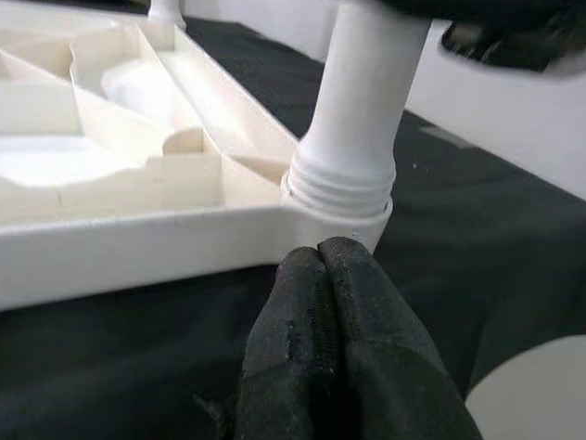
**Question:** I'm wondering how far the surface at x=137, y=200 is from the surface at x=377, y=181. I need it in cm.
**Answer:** About 12.1 cm apart.

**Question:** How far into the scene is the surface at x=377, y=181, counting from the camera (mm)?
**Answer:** I'd estimate 183 mm.

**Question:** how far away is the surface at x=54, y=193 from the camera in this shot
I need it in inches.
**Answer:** Depth: 6.9 in.

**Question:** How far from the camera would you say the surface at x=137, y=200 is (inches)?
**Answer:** Roughly 7.6 in from the viewpoint.

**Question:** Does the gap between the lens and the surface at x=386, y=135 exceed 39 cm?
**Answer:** no

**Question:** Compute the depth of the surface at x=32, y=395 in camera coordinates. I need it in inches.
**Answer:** 5.2 in or so.

